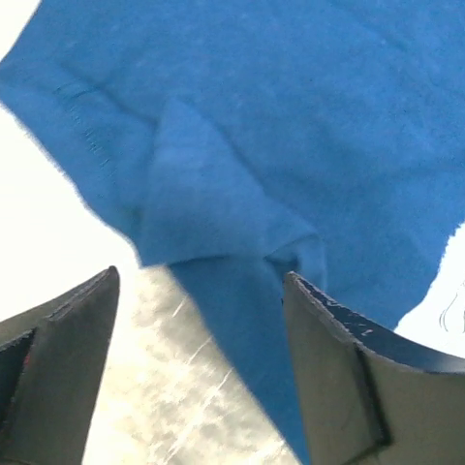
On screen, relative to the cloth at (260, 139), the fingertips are lower.
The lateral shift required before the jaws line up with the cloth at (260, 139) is 1.2 inches right.
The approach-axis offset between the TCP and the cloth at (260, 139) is 3.6 inches.
